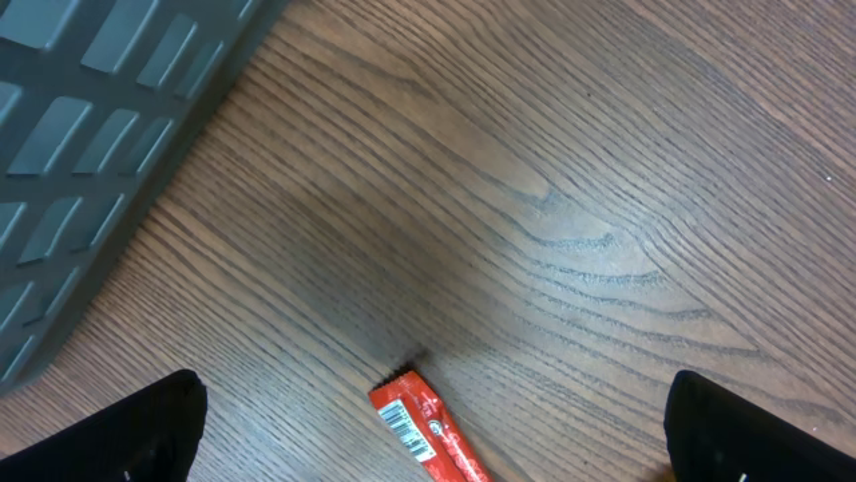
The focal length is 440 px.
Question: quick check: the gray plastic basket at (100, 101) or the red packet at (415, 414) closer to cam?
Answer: gray plastic basket

